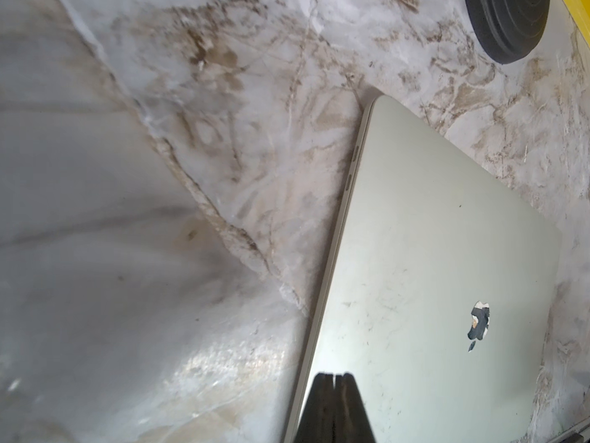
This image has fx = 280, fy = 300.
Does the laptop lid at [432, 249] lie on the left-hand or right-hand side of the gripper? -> Right.
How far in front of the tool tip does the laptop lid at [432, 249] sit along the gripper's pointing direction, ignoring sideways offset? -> Around 4.0in forward.
